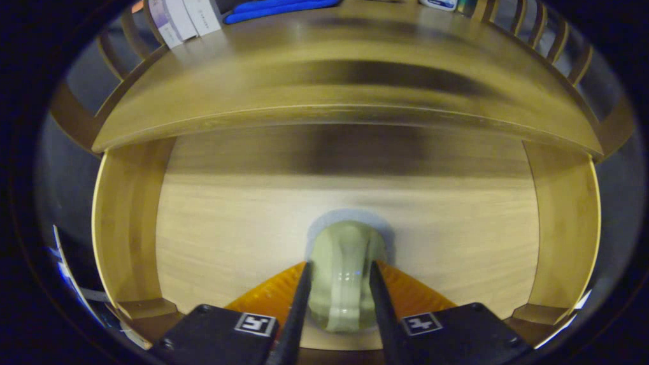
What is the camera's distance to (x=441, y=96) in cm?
7.4

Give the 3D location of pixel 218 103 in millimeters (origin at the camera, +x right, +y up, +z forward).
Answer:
(-54, 45, 86)

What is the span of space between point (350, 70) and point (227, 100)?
62mm

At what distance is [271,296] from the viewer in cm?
8.8

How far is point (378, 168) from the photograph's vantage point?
0.190m

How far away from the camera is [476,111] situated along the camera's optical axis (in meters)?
0.070

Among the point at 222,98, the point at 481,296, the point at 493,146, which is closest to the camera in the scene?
the point at 222,98

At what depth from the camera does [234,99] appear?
0.280 ft

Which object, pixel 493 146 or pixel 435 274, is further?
pixel 493 146

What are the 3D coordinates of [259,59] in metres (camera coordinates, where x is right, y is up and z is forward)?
(-0.042, 0.085, 0.097)

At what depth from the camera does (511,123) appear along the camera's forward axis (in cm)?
6.6

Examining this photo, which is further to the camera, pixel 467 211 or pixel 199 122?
pixel 467 211

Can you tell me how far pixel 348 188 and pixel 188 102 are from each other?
0.153 meters

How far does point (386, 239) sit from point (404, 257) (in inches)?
1.00

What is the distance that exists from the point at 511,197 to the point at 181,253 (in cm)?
38.3

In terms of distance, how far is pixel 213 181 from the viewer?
205 millimetres

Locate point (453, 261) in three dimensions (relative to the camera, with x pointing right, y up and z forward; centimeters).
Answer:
(11.6, -8.3, 14.6)

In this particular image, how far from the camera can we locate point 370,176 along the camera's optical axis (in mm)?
188

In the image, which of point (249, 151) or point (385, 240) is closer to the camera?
point (385, 240)

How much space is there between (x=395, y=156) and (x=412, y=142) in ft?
0.092

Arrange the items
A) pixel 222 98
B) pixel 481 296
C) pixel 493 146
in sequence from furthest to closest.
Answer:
pixel 493 146 > pixel 481 296 > pixel 222 98

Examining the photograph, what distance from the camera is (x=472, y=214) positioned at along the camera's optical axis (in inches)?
6.26
